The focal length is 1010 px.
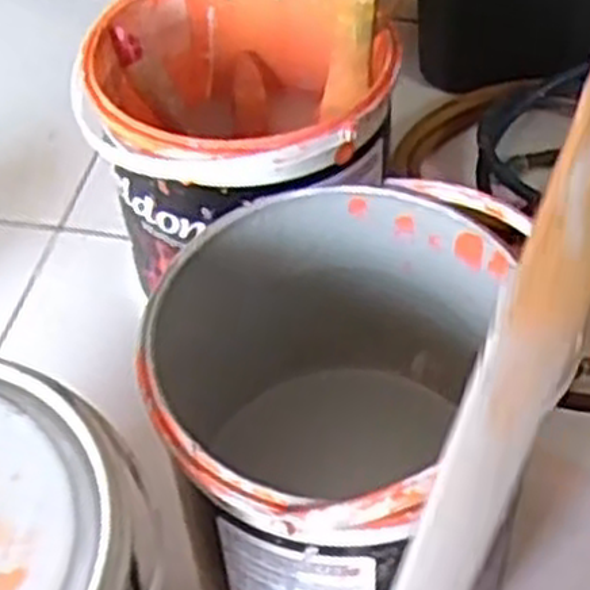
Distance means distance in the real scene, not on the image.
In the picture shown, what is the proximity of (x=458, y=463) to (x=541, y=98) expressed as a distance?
0.60 meters

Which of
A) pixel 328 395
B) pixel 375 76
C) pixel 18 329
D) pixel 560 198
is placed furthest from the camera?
pixel 18 329

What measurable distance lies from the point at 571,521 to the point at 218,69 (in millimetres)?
361

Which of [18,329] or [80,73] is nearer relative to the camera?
[80,73]

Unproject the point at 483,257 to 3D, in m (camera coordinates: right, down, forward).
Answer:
(0.091, -0.018, 0.482)

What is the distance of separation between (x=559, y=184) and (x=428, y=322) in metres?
0.37

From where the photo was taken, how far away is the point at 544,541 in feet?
1.84

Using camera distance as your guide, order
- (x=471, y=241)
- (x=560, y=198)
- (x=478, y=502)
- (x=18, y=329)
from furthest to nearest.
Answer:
1. (x=18, y=329)
2. (x=471, y=241)
3. (x=478, y=502)
4. (x=560, y=198)

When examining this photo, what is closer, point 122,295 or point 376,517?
point 376,517

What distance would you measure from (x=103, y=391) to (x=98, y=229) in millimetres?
124

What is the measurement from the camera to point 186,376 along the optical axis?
62.2 cm

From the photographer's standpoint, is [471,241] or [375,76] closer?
[471,241]

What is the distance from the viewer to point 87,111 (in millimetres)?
563

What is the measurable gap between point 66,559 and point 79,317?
0.36 m

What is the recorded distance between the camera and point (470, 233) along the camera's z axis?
1.582 feet

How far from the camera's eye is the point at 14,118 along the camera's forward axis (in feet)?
3.21

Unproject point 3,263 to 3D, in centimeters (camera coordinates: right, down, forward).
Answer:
(-20.0, -2.3, 71.5)

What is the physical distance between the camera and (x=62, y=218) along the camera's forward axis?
771 mm

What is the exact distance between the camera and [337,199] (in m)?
0.50

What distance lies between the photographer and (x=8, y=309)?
2.306ft

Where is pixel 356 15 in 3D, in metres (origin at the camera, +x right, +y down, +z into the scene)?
(0.033, -0.152, 0.541)

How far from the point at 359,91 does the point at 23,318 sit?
0.952 ft

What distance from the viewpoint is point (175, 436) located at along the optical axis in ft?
1.36
